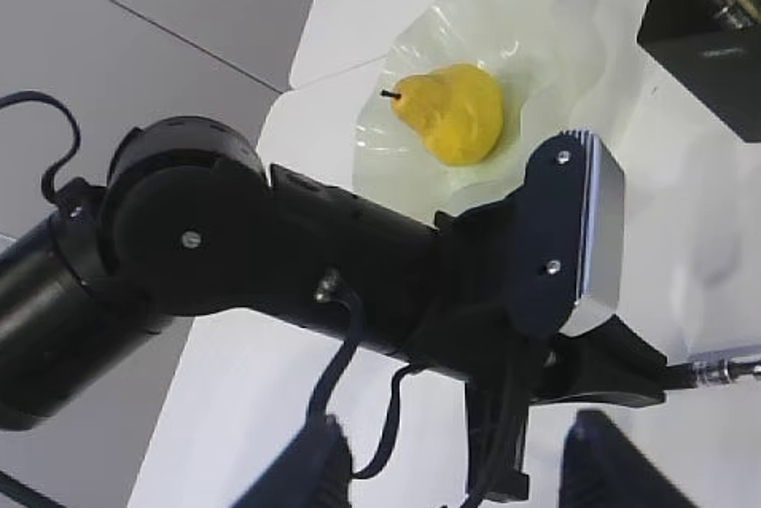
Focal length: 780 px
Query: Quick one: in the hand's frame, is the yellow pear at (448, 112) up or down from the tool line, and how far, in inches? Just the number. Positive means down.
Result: 2
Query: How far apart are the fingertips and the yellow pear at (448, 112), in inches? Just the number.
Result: 18
